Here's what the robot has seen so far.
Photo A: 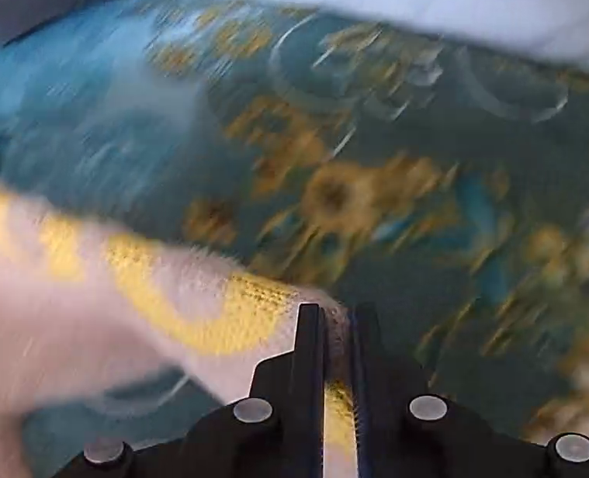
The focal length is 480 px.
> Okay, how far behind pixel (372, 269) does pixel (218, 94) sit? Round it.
6 centimetres.
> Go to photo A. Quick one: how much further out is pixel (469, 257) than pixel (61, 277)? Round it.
5 centimetres.
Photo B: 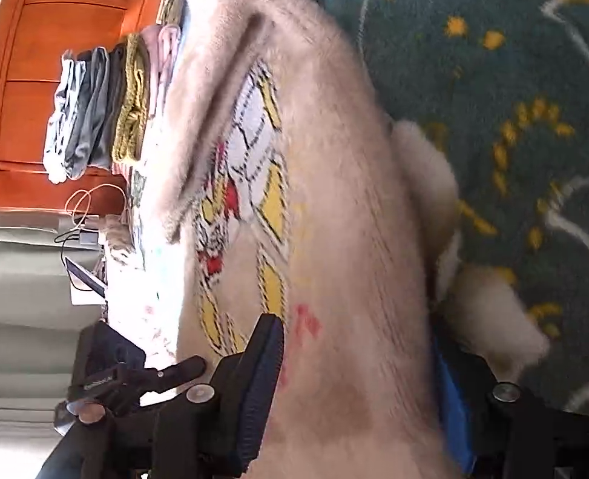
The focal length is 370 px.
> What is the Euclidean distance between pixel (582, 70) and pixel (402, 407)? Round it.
12 centimetres.
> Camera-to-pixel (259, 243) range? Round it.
21 centimetres.
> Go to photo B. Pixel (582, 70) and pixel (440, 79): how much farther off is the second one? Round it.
5 centimetres.
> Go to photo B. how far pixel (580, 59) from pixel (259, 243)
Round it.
18 centimetres.
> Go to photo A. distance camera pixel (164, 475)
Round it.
7 centimetres.
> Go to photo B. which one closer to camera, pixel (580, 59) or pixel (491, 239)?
Pixel (580, 59).
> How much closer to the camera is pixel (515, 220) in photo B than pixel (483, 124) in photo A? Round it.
16 centimetres.
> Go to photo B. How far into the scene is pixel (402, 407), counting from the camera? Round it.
11 centimetres.
